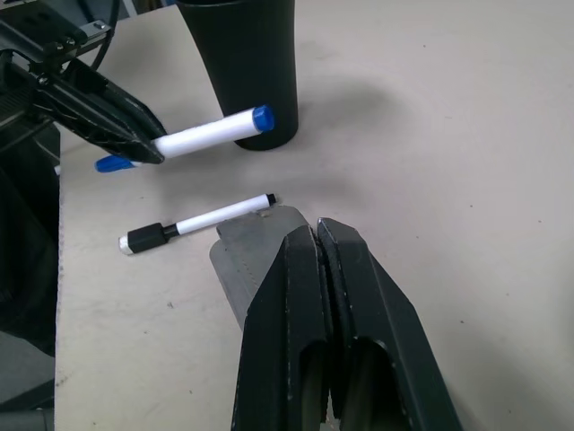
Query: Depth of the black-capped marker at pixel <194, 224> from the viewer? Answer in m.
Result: 0.246 m
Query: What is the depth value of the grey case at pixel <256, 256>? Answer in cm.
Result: 18.4 cm
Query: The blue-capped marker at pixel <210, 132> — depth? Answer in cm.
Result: 21.5 cm
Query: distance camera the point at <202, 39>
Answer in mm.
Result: 226 mm
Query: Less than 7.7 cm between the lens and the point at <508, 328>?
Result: no
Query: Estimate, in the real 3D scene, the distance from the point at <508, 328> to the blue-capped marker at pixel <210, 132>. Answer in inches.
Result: 7.6 in
